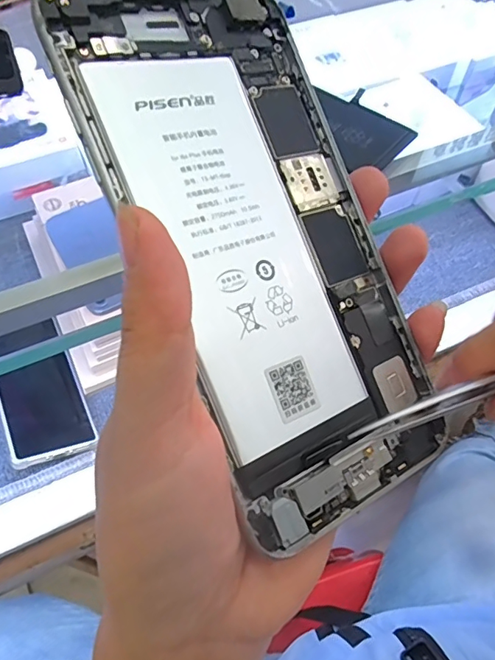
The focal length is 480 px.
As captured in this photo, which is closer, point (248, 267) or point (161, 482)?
point (161, 482)

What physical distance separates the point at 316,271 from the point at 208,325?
0.134 ft

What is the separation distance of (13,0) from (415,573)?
583mm

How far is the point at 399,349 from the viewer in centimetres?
15.5

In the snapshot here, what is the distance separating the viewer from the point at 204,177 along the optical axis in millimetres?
136

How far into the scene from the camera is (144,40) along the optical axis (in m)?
0.139

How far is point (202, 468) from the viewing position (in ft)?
0.350

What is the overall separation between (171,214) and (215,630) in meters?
0.108

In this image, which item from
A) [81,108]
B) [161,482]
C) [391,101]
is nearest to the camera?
[161,482]

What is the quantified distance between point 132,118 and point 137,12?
3.5 centimetres

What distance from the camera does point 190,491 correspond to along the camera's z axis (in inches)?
4.08

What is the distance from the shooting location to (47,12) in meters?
0.123

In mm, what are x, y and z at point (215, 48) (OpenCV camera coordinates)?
(-9, -84, 148)

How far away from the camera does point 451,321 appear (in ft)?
2.143

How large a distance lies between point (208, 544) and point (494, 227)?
0.612 meters

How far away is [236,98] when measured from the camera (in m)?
0.146

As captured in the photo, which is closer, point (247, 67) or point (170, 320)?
point (170, 320)

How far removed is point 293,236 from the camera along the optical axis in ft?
0.476

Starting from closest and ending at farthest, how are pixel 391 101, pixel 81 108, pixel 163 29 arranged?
pixel 81 108, pixel 163 29, pixel 391 101

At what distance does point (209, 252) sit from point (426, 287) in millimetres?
476

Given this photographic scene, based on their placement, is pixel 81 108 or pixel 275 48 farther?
pixel 275 48

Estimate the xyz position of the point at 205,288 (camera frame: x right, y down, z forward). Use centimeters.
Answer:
(-1.1, -1.1, 12.8)

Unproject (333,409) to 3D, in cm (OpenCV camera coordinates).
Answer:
(2.5, 2.3, 13.8)
